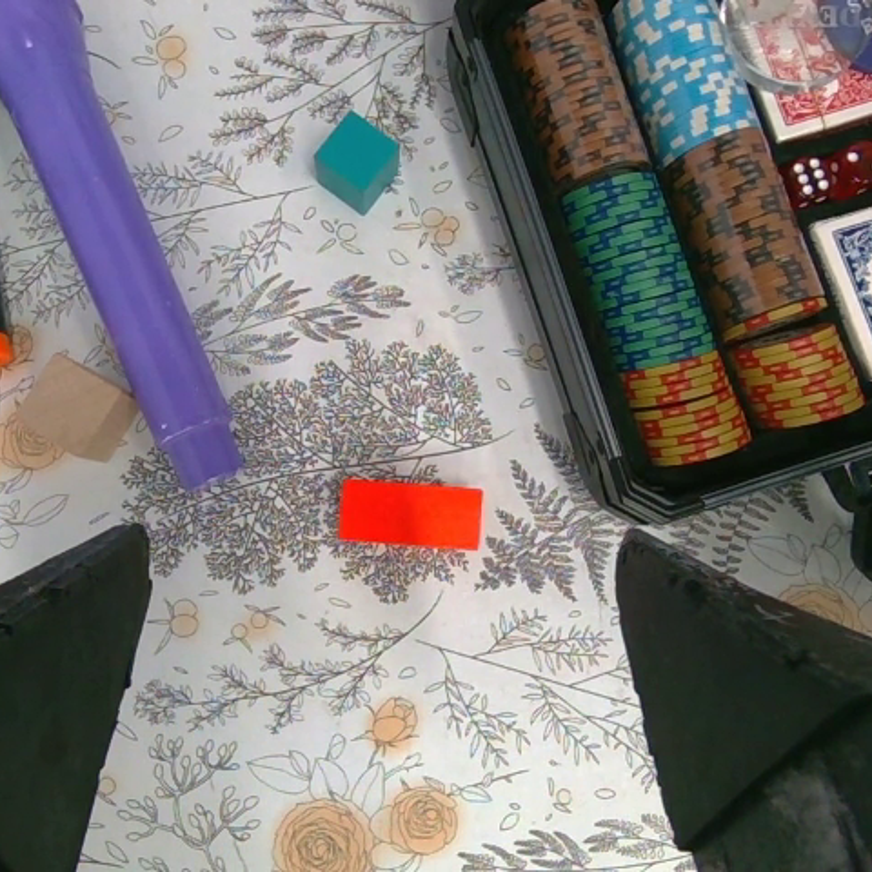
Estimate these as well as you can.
[request] The length of the red block at x=396, y=513 is what, in cm? Number only.
[reply] 5.4
[request] Ignore everything else; how wide is the red block at x=396, y=513, in cm? Number only.
[reply] 2.3
[request] Compute the depth of the poker chip at x=589, y=137 in camera coordinates. (in cm) Number only.
[reply] 29.1
